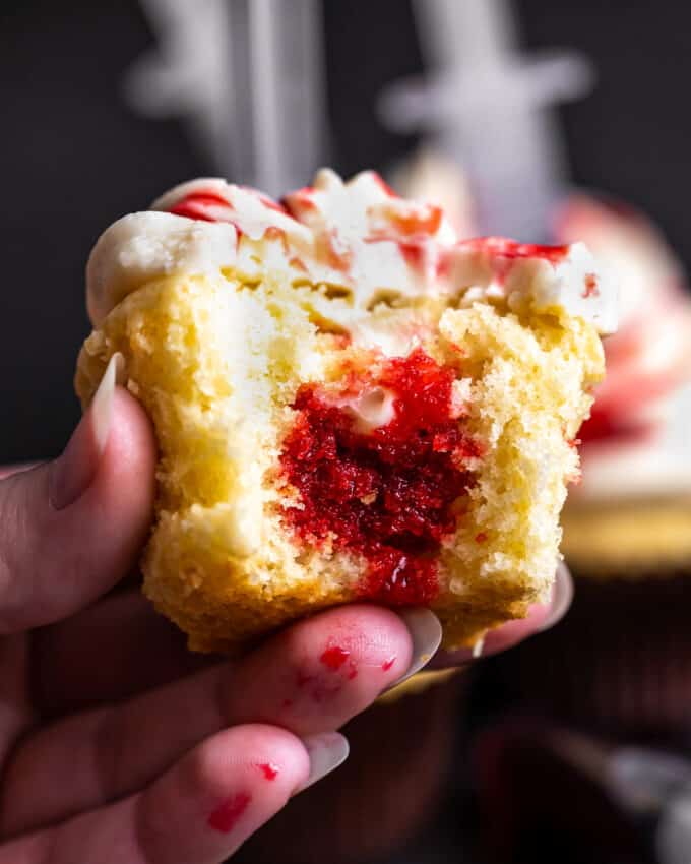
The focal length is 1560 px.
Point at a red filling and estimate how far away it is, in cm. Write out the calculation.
Position in the image: (382, 477)
Opposite edges: (378, 599), (386, 361)
Span in pixels = √((386 − 378)² + (599 − 361)²) = 238 px
True span ≈ 2.9 cm
Distance from the camera = focal length × true span / span in pixels = 1560 × 2.9 / 238 = 19.0 cm
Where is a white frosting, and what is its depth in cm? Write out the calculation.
Position in the image: (338, 250)
Opposite edges: (107, 230), (607, 274)
Span in pixels = √((607 − 107)² + (274 − 230)²) = 502 px
True span ≈ 6.3 cm
Distance from the camera = focal length × true span / span in pixels = 1560 × 6.3 / 502 = 19.6 cm
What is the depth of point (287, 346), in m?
0.19
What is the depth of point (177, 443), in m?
0.18
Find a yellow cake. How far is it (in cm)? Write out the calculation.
Position in the image: (344, 402)
Opposite edges: (88, 308), (576, 475)
Span in pixels = √((576 − 88)² + (475 − 308)²) = 516 px
True span ≈ 6.3 cm
Distance from the camera = focal length × true span / span in pixels = 1560 × 6.3 / 516 = 19.0 cm
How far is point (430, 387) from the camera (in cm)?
19.2
